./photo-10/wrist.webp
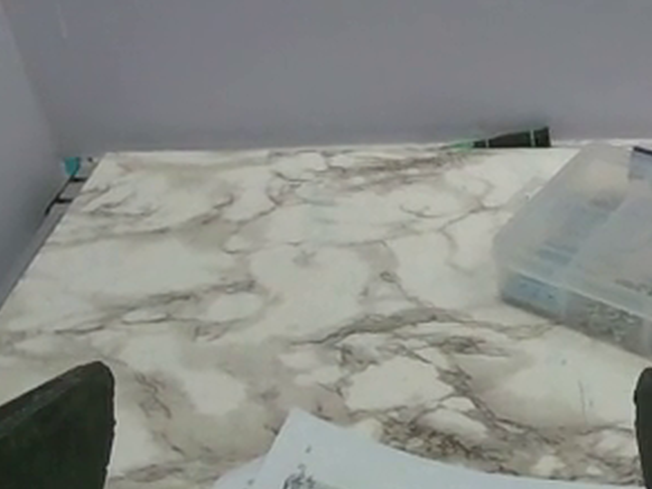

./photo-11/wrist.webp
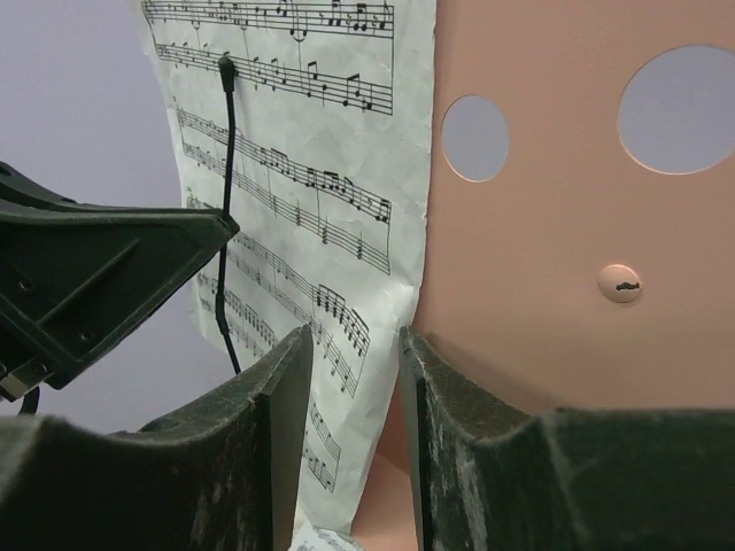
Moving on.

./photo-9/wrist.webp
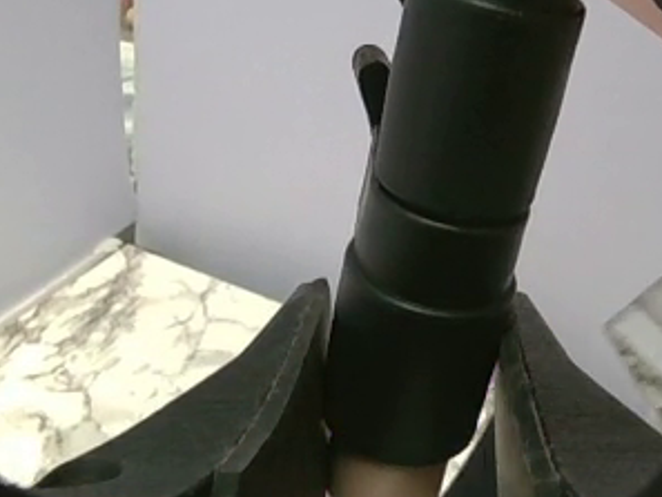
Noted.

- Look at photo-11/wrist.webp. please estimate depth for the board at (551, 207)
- 96 millimeters.
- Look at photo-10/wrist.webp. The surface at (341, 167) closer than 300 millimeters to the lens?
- No.
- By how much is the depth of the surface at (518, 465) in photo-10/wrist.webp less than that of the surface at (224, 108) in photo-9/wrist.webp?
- 356 millimeters.
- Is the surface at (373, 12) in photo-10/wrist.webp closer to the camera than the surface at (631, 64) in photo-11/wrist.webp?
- No.
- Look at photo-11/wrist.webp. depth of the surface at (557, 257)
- 99 millimeters.
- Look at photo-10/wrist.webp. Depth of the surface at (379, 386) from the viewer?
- 484 millimeters.
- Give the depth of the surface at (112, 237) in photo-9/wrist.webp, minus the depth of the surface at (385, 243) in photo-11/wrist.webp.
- 730 millimeters.
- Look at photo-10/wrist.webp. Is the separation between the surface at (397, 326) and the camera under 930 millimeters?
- Yes.
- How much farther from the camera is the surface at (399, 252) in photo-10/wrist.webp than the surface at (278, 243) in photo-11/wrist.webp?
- 379 millimeters.
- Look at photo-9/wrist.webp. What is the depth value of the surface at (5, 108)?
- 703 millimeters.
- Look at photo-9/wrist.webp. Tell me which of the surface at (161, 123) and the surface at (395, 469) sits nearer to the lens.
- The surface at (395, 469).
